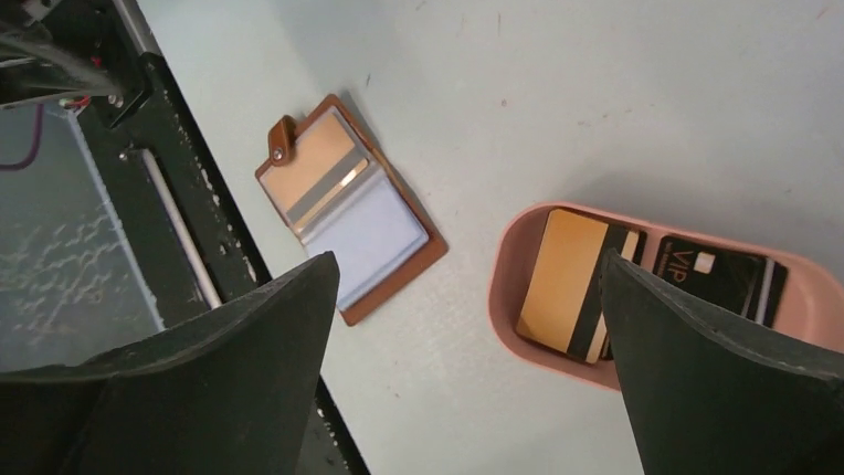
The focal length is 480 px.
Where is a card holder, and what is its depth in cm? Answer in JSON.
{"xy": [352, 214], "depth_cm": 36.9}
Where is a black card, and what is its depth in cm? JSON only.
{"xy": [736, 278], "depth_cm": 27.4}
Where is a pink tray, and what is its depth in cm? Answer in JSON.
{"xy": [814, 319], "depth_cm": 26.3}
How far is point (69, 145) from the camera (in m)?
0.499
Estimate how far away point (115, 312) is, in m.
0.470
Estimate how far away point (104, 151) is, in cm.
47.7
